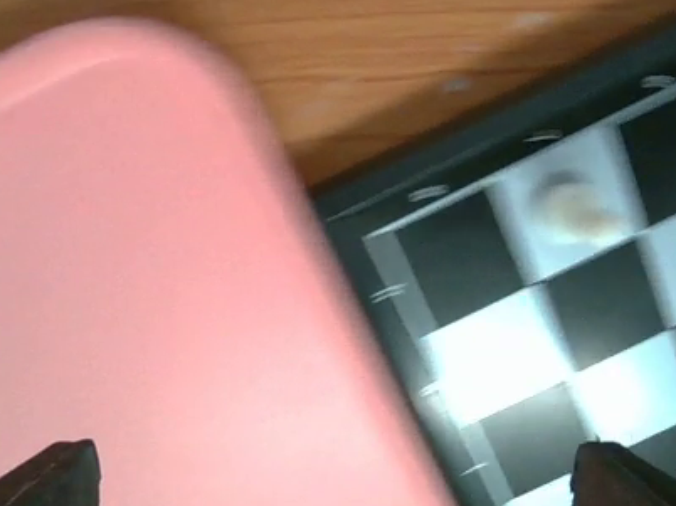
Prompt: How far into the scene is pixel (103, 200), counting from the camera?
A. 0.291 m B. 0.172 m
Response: B.

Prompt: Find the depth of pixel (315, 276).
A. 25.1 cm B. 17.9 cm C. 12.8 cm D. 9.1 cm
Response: B.

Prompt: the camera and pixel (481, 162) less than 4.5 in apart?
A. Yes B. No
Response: B.

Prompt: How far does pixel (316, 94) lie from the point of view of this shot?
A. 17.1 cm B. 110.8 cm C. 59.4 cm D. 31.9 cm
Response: A.

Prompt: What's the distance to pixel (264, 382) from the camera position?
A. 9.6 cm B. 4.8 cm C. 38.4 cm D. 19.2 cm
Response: D.

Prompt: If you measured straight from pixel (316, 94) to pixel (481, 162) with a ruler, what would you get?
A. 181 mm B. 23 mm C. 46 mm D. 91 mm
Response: C.

